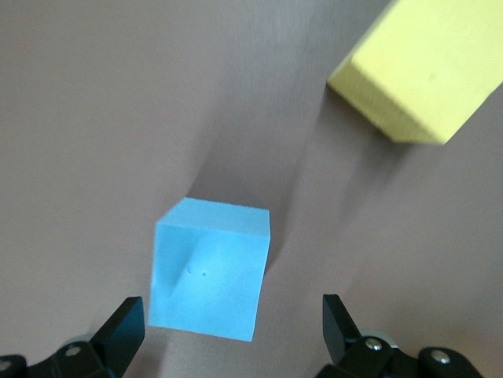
Query: Once the picture is rotated 180 degrees, which would have the larger top-origin y pixel value, the light blue block near (212,244) or the yellow block near (425,66)?
Result: the yellow block
Query: Should a person facing the camera turn left to look at the yellow block near (425,66)?
Result: yes
Query: Suppose the yellow block near (425,66) is moved to where the light blue block near (212,244) now sits. Which way does it go in the image, right or left?
Result: left
